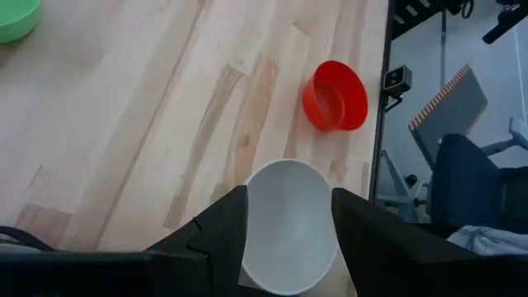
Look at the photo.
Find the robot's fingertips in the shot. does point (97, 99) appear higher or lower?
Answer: Higher.
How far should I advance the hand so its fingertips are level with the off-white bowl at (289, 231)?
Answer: 23.3 cm.
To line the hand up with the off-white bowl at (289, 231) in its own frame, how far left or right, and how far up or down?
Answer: Right: 2.3 cm, then down: 18.7 cm.
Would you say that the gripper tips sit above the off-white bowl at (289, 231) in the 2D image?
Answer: Yes.
